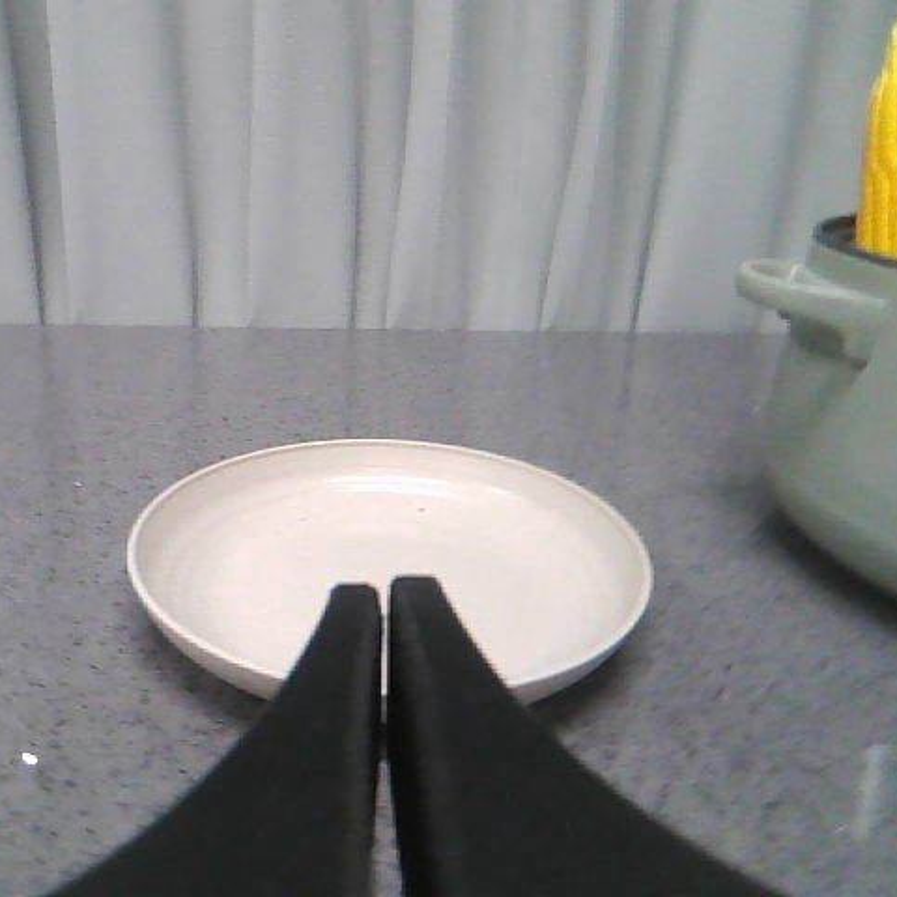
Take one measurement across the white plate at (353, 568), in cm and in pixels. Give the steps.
True span ≈ 18.7 cm
Opposite edges: (127, 565), (650, 572)
Span in the image = sqrt((650 - 127)^2 + (572 - 565)^2) = 523 px
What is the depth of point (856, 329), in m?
0.351
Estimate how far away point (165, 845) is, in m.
0.065
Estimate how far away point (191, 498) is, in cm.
39.4
